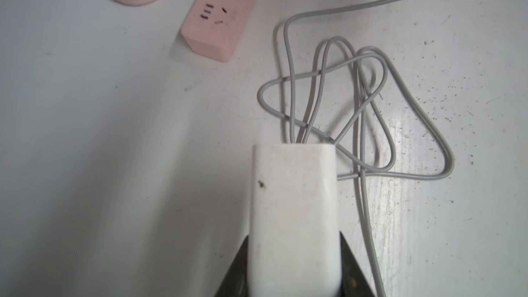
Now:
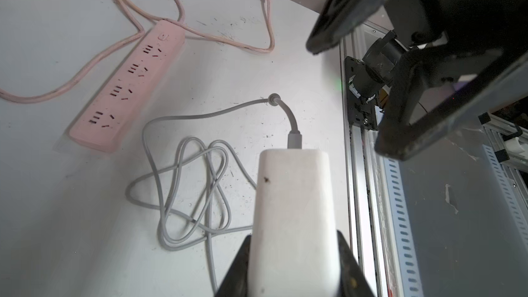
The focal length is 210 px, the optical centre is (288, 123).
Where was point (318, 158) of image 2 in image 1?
moved
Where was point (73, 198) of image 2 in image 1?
[196, 114]
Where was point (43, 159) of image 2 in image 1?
[161, 68]
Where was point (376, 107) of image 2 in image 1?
out of view
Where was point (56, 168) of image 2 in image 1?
[174, 78]
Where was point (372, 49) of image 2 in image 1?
out of view
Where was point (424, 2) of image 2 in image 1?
out of view
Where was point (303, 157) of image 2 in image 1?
moved
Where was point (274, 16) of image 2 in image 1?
out of view
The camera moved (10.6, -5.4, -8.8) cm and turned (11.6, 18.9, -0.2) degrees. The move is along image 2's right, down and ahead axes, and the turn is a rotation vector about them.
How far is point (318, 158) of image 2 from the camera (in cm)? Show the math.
Same point in image 1: it moved, so can't triangulate
Estimated depth ≈ 8.5 cm
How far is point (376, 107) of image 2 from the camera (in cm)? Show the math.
Same point in image 1: out of view, so can't triangulate
Estimated depth ≈ 50.0 cm
